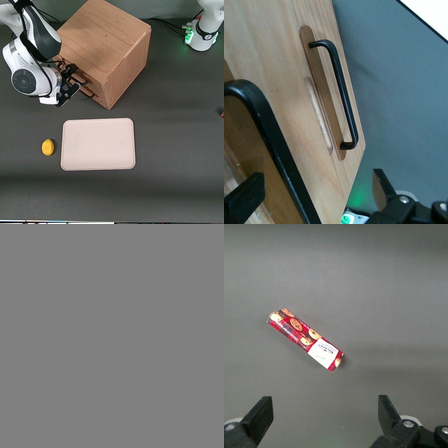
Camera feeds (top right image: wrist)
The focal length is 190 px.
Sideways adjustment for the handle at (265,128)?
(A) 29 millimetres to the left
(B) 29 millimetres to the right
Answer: (A) 29 millimetres to the left
